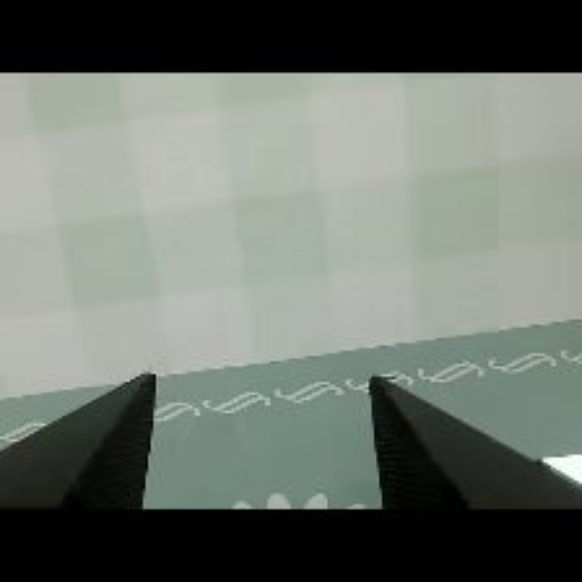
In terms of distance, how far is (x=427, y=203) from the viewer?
0.898ft

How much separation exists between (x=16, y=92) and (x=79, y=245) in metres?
0.07

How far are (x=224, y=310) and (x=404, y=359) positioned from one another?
8.7 cm

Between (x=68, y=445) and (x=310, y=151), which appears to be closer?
(x=68, y=445)

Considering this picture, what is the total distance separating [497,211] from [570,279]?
0.05 m

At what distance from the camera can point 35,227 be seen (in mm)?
271

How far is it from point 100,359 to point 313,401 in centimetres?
10.2

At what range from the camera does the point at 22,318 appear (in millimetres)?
282

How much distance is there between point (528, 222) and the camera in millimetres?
277

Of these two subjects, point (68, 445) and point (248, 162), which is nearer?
point (68, 445)

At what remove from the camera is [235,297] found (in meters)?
0.28

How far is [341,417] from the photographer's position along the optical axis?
0.30m

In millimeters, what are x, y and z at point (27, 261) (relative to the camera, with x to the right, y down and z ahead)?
(-107, -18, 275)

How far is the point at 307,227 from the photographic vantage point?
275mm

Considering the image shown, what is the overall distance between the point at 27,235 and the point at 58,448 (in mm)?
208

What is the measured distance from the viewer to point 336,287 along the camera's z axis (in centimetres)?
28.3

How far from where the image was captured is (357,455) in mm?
306

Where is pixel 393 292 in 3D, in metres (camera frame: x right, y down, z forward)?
(0.056, -0.004, 0.284)

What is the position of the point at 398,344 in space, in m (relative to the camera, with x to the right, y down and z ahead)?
(0.059, 0.020, 0.291)

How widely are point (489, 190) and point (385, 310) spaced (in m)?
0.07
